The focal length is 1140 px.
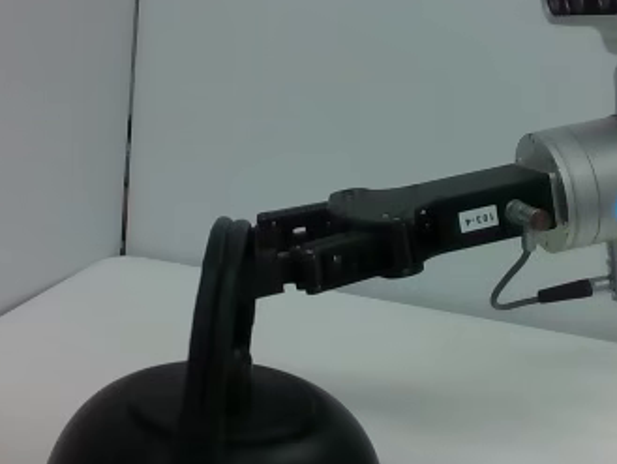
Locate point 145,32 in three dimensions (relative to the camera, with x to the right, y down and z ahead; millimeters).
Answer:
(-130, -158, 899)

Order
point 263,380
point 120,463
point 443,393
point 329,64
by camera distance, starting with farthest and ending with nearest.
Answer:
point 329,64 > point 443,393 > point 263,380 > point 120,463

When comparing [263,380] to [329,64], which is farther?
[329,64]

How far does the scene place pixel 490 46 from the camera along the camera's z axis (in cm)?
82.3

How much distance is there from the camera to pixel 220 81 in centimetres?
89.0

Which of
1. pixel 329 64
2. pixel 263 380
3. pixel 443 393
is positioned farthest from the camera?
pixel 329 64

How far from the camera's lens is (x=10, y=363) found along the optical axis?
698 millimetres

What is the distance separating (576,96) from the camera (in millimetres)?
813

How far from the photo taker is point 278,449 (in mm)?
419

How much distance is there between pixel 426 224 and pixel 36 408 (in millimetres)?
257

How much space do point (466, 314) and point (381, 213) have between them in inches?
14.47

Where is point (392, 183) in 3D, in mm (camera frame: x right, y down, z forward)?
(64, -37, 866)

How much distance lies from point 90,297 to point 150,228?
0.400ft

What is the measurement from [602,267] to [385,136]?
0.18 meters

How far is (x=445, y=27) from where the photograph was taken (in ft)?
2.72

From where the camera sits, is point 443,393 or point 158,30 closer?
point 443,393

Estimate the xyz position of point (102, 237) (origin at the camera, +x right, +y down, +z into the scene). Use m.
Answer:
(-0.164, 0.004, 0.905)

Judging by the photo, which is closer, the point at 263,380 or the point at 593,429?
the point at 263,380

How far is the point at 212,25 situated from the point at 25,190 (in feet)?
0.68

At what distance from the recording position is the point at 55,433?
614 mm

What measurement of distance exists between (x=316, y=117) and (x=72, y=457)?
487mm

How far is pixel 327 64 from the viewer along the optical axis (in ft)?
2.83

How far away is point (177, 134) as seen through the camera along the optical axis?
2.984ft
